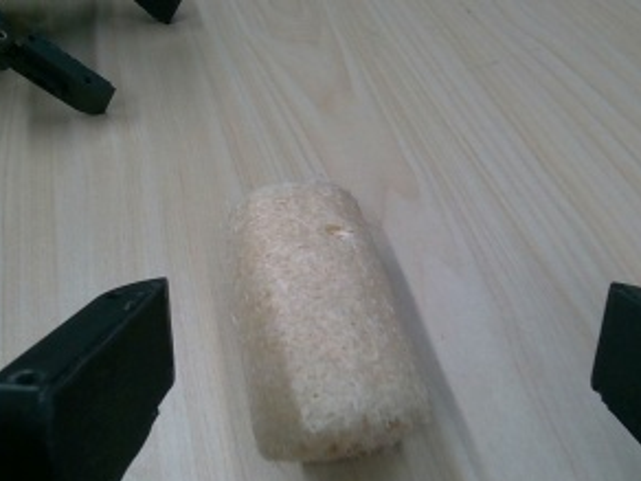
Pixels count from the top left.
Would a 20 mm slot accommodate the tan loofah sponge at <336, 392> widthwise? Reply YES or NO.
NO

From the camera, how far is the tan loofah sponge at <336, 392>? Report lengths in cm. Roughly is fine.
12

